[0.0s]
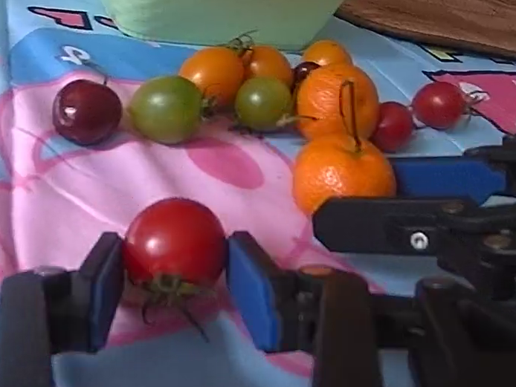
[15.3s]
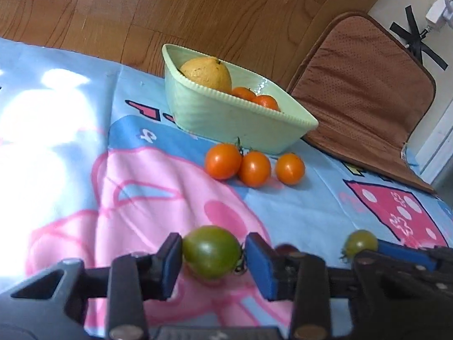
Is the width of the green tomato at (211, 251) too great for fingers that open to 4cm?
No
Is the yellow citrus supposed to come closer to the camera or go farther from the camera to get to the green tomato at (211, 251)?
Closer
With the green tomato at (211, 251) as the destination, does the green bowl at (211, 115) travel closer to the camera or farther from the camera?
Closer
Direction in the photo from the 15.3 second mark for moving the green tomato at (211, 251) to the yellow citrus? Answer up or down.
Up
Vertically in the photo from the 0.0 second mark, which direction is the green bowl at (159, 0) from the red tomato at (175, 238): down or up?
Up
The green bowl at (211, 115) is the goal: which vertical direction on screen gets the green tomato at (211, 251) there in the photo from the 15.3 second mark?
Up
